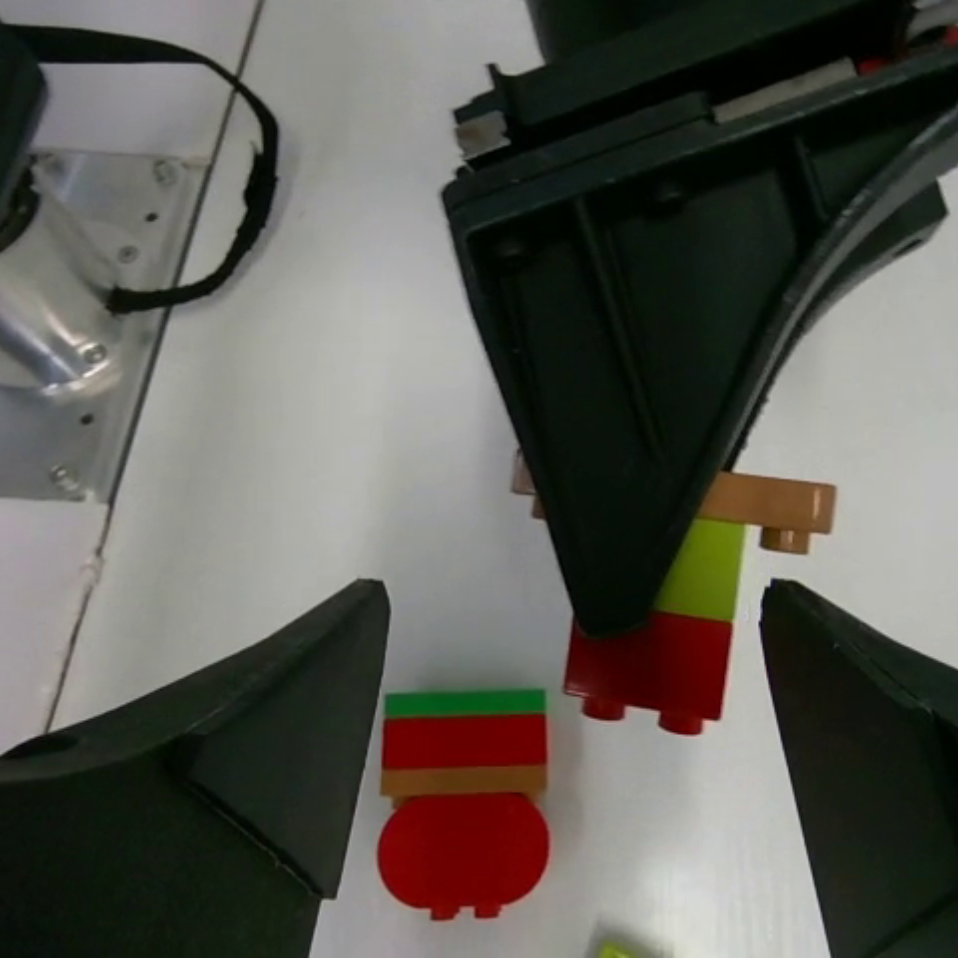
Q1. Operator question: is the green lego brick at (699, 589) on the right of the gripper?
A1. yes

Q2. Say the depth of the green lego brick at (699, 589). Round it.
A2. 6 inches

